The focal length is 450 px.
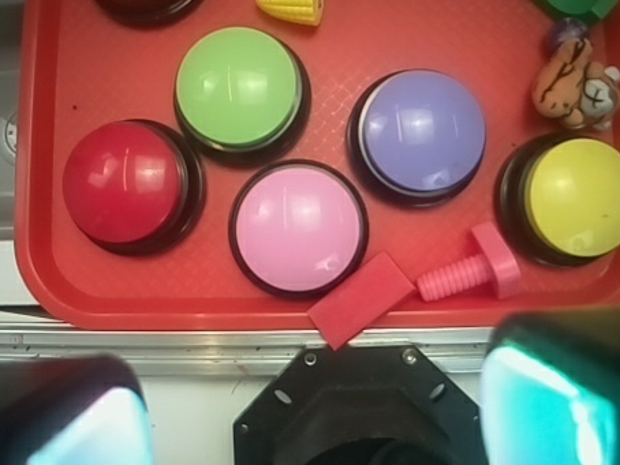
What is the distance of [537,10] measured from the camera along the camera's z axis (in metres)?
0.289

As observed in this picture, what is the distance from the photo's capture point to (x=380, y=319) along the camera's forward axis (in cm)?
26.9

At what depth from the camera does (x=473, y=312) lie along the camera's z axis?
27.1 cm

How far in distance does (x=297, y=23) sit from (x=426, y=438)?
0.254 meters

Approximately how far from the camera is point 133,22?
292 millimetres

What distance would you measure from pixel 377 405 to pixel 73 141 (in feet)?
0.811

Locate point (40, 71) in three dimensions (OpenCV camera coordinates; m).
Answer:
(-0.175, -0.104, 0.283)

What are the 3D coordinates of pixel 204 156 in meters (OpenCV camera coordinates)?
(-0.067, -0.049, 0.287)

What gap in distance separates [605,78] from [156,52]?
28.5 centimetres

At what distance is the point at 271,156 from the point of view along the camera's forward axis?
28.1 centimetres

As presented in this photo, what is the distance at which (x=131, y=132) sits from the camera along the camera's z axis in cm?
26.2

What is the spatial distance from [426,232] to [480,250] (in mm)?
35

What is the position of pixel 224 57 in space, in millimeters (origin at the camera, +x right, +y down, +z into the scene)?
(-50, -101, 259)

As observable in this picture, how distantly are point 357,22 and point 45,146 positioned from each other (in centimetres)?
21.7

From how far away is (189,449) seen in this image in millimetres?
282

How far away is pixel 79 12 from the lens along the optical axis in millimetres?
293

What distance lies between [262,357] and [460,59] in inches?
9.08

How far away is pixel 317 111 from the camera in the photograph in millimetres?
289
